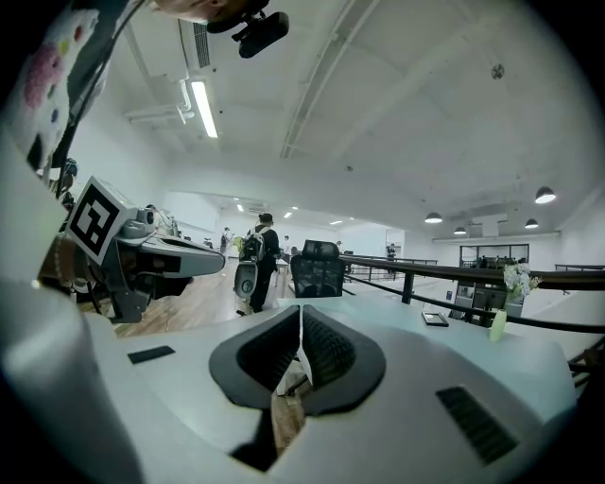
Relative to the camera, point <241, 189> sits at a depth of 3.09 m.
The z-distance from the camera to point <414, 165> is 2.86 m.
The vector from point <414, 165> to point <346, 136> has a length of 1.91 m.
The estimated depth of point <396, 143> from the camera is 2.44 m.
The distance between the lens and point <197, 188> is 2.78 m.
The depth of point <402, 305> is 0.73 m.
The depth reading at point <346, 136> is 2.63 m.
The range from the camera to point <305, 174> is 3.47 m.
